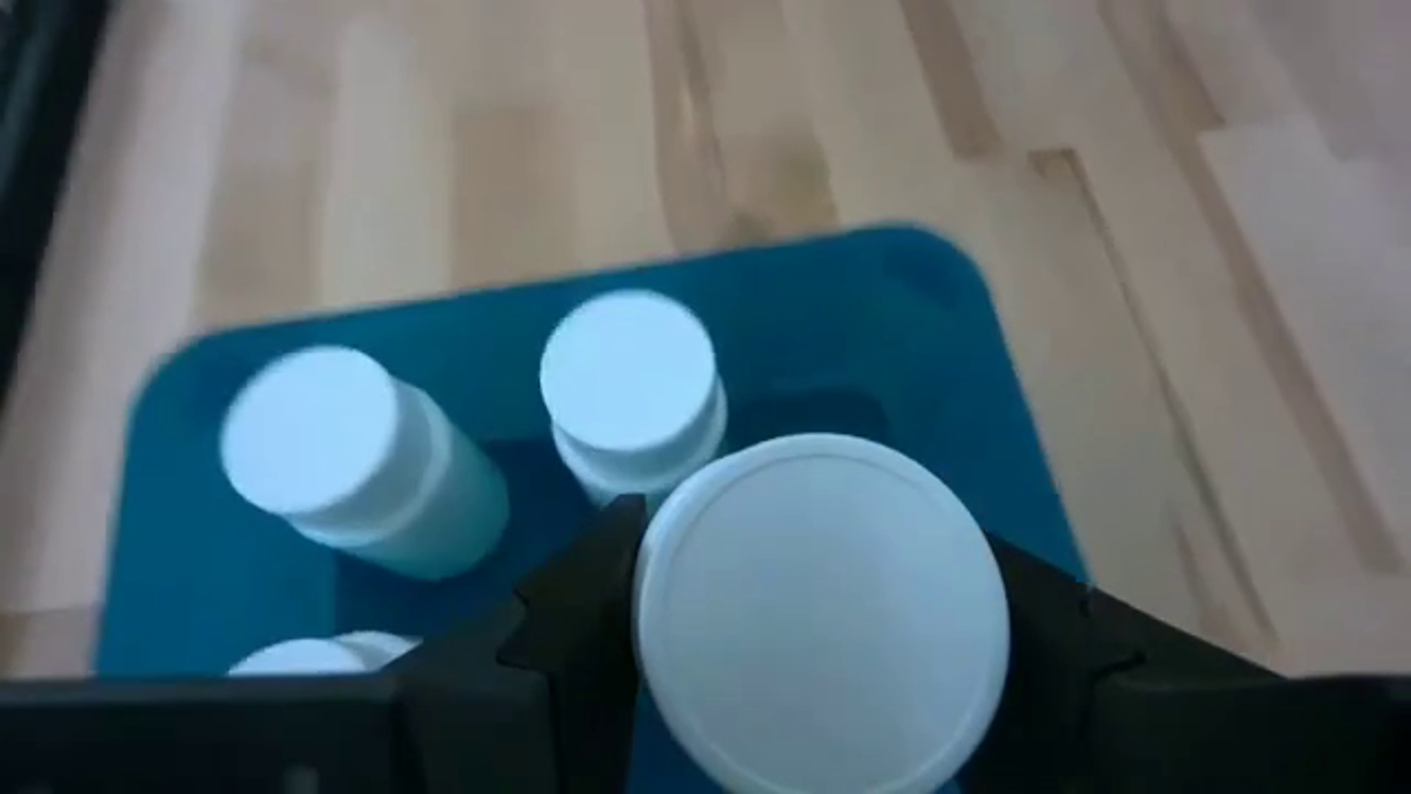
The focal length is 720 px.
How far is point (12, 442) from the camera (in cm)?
22.9
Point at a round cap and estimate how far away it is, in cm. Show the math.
Location: (825, 614)
Opposite edges: (638, 615), (1006, 611)
Apparent size = √((1006 − 638)² + (615 − 611)²) = 368 px
Real size ≈ 3.8 cm
Depth = focal length × real size / apparent size = 720 × 3.8 / 368 = 7.4 cm
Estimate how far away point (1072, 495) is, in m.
0.208
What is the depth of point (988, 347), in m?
0.160
